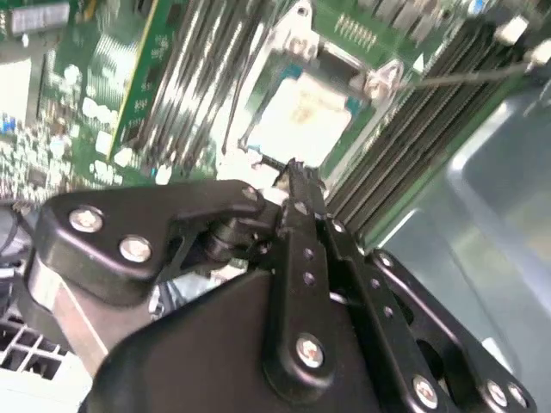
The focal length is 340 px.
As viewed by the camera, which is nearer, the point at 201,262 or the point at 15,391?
the point at 201,262

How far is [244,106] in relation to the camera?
0.613 ft

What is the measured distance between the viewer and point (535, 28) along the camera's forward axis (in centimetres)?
16.4

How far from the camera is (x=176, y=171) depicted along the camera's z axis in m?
0.202

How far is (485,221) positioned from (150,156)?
182 mm

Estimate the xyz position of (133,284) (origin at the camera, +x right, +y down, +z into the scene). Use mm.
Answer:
(-27, 15, 66)

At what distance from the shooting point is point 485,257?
16.0 centimetres

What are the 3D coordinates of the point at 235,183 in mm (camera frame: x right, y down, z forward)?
(-13, -7, 116)

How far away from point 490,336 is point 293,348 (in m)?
0.124

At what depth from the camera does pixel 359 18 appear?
163 millimetres

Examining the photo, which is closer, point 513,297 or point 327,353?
point 327,353

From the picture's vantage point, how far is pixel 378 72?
0.177m

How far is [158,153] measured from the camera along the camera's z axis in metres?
0.198

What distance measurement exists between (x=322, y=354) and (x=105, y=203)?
56 mm

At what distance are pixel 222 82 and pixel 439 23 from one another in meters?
0.111

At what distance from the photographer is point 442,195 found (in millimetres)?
203

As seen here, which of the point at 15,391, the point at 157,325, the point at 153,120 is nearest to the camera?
the point at 157,325

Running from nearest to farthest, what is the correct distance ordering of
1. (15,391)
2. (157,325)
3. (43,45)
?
(157,325) < (43,45) < (15,391)

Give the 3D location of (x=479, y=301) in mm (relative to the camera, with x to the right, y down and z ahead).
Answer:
(93, 44, 153)

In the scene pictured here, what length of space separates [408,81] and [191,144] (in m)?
0.125

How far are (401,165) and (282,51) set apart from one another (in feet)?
0.321

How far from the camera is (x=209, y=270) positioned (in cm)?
10.7

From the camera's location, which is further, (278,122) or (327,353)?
(278,122)
